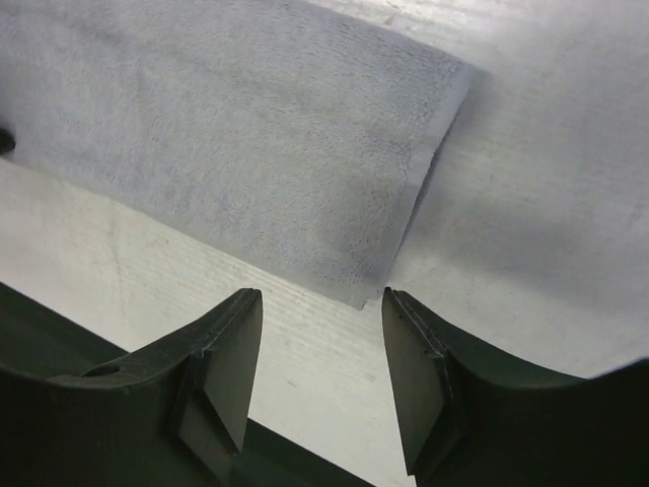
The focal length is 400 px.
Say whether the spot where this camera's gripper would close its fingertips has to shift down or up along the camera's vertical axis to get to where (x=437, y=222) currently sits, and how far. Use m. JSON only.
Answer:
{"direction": "up", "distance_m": 0.027}

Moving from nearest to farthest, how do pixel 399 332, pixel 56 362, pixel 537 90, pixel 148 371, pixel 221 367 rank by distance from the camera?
pixel 148 371, pixel 221 367, pixel 399 332, pixel 537 90, pixel 56 362

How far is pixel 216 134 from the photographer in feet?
0.616

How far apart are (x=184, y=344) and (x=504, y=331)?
156 millimetres

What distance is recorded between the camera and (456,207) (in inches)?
6.83

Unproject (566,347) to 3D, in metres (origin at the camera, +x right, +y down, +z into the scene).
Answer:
(0.111, 0.048, 0.181)

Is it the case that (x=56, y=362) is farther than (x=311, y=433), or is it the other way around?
(x=56, y=362)

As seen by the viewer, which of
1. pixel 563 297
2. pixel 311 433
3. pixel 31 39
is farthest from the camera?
pixel 311 433

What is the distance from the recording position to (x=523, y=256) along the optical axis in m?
0.171

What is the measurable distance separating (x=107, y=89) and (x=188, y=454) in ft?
0.627

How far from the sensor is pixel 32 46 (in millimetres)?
209

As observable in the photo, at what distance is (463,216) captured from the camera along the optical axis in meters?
0.174

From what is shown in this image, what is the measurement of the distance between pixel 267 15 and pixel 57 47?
0.124m

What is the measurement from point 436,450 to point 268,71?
0.148 meters

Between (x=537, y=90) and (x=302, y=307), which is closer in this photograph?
(x=537, y=90)

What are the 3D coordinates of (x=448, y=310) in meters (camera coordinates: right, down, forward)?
(0.062, 0.034, 0.196)

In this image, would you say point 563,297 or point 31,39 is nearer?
point 563,297

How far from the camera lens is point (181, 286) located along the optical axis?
0.859 ft

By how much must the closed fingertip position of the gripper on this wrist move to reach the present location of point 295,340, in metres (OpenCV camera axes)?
(-0.013, 0.041, 0.094)

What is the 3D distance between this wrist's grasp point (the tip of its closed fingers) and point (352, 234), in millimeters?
45

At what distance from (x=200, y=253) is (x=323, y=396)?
119 mm

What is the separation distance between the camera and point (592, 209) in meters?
0.154

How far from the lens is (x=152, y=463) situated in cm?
6.2

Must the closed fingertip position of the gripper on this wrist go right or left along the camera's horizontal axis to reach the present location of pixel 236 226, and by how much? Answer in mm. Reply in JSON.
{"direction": "left", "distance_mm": 42}

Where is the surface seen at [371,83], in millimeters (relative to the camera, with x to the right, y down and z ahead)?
(19, -61, 153)

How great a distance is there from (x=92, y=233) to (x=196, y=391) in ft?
0.787

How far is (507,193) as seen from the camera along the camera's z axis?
0.164 meters
